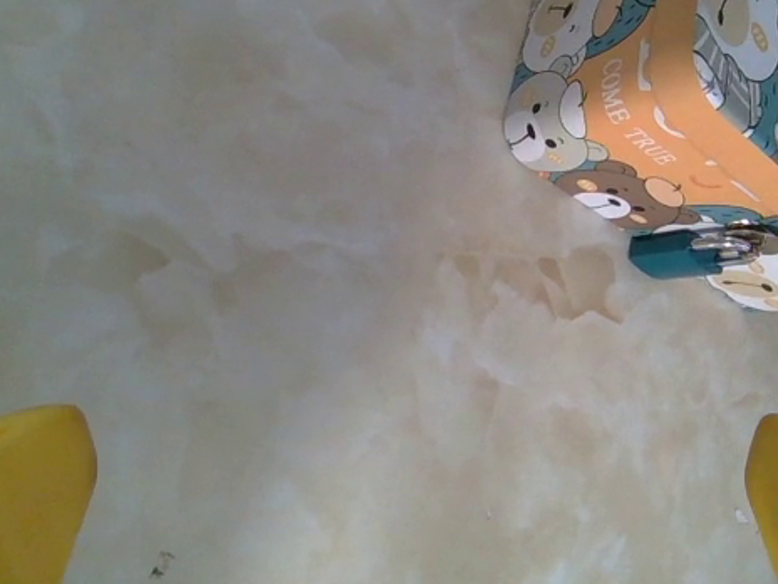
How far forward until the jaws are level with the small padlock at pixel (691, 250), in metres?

Roughly 0.134 m ahead of the tips.

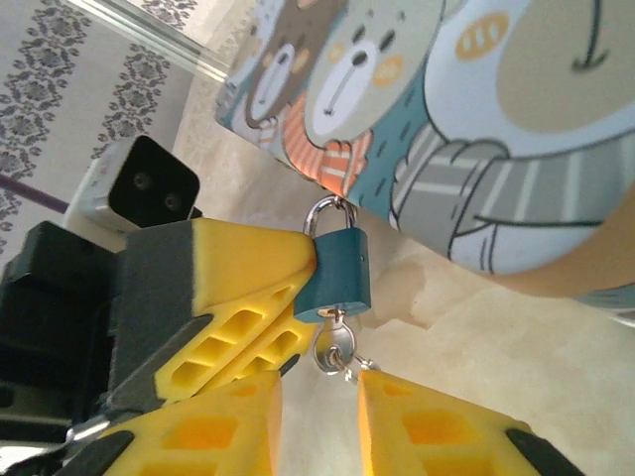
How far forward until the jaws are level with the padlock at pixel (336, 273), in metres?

Roughly 0.031 m ahead of the tips.

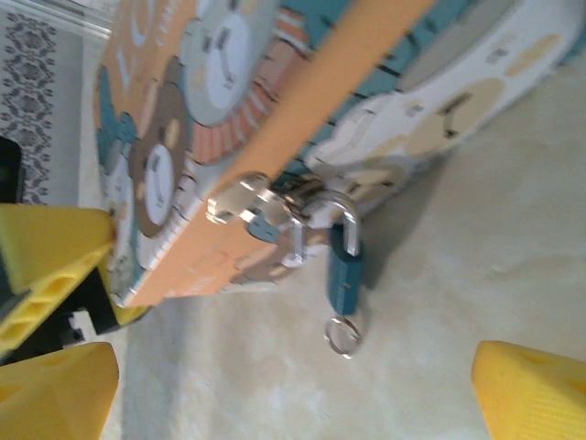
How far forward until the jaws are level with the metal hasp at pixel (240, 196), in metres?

Roughly 0.020 m ahead of the tips.

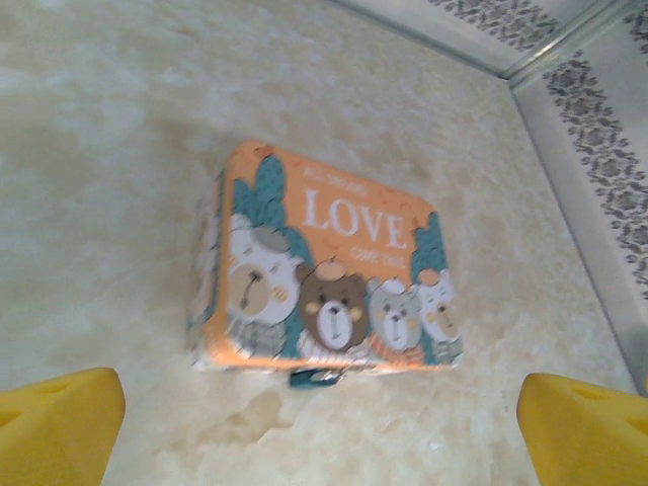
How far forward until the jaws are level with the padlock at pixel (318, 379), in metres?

Roughly 0.122 m ahead of the tips.

